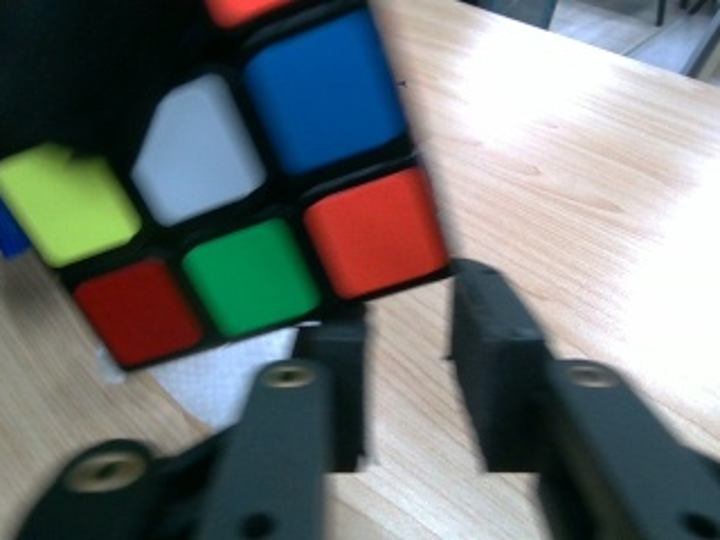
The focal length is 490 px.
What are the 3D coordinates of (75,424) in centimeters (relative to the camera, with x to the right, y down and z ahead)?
(-9.2, 5.0, 16.0)

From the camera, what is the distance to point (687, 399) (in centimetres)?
18.3

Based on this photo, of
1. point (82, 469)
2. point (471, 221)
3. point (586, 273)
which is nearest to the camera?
point (82, 469)

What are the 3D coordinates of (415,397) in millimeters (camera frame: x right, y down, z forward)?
(20, 46, 176)

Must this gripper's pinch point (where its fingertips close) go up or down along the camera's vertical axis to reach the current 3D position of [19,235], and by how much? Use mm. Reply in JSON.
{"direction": "up", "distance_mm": 19}

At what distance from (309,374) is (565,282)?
17.5 centimetres

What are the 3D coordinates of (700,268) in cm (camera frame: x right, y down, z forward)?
(16.9, -0.1, 23.8)

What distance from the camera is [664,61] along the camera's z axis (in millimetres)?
2271

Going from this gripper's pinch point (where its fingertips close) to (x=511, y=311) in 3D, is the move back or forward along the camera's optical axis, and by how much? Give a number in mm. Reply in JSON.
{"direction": "back", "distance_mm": 17}

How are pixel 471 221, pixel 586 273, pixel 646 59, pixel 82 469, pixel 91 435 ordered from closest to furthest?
pixel 82 469, pixel 91 435, pixel 586 273, pixel 471 221, pixel 646 59

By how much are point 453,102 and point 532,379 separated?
29.5cm

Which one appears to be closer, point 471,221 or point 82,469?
point 82,469

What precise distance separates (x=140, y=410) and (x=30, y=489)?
0.116 ft

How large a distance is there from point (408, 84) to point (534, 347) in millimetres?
315

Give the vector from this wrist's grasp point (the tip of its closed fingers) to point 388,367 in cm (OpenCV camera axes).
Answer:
(0.0, 3.0, 7.2)

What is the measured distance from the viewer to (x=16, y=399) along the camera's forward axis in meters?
0.164

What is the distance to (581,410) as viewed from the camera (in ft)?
0.244

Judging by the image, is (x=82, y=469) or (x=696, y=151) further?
(x=696, y=151)

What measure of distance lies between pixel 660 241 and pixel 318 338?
23.0 cm

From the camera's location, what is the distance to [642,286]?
0.738ft

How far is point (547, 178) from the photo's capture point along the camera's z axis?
0.937ft

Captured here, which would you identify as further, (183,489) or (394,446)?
(394,446)

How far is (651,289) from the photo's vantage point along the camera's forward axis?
225mm

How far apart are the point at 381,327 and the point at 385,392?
1.17 inches

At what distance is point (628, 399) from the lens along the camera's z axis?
7.7 centimetres

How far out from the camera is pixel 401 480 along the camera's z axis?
0.154 meters

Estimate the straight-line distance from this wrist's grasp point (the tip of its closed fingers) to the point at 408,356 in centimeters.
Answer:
8.1
